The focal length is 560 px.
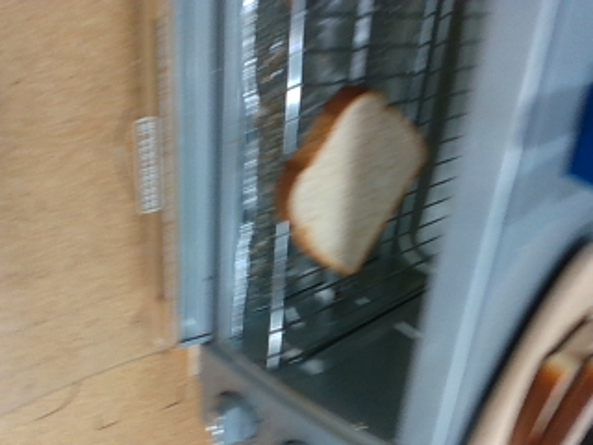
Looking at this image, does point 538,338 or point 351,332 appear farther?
point 351,332

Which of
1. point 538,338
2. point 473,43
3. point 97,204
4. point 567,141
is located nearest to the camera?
point 567,141

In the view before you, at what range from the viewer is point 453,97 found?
1.646 ft

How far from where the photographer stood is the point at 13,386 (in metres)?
0.41

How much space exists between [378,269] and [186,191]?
0.23 m

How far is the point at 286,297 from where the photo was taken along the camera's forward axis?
46.1 centimetres

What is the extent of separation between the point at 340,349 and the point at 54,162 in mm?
233

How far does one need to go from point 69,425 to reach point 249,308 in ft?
0.59

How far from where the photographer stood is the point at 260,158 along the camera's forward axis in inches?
14.02

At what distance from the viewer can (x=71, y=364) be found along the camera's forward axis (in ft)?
1.42

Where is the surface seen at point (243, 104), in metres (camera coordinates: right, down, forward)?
(-0.037, -0.068, 0.336)

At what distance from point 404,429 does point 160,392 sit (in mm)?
268

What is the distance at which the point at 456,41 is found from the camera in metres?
0.48

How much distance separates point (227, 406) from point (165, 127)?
0.20 m

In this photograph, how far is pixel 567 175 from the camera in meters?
0.29

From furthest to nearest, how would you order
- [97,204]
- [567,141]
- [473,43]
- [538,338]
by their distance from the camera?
[473,43] → [97,204] → [538,338] → [567,141]

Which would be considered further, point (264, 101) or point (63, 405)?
point (63, 405)

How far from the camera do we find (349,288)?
0.49 metres

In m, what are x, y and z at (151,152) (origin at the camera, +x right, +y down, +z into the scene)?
(-0.090, -0.039, 0.332)

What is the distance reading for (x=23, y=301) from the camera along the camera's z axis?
38.4 centimetres

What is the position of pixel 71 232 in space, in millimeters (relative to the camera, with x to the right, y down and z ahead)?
(-159, 9, 388)

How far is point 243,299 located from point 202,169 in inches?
3.96

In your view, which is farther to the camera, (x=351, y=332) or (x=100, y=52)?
(x=351, y=332)
